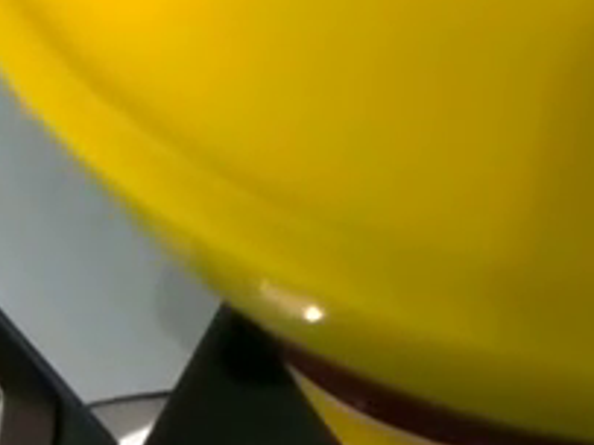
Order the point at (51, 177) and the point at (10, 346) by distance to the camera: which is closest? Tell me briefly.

Should be the point at (10, 346).

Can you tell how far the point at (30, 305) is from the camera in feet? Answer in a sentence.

It's 4.4 feet away.

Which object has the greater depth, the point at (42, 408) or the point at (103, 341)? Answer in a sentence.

I'd go with the point at (103, 341).

